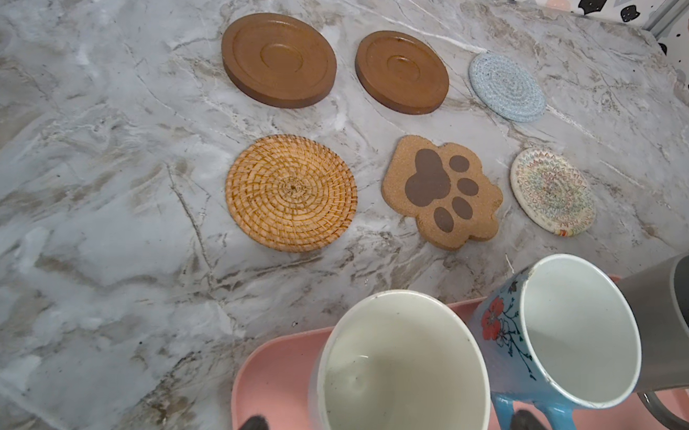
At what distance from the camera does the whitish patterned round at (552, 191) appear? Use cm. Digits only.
36.4

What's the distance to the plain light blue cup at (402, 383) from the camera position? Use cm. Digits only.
22.8

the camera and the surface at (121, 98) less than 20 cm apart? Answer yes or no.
No

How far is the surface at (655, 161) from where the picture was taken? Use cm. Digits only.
43.7

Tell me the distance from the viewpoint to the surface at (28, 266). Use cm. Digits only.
24.9

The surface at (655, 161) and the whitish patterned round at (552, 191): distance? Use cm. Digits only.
21.4

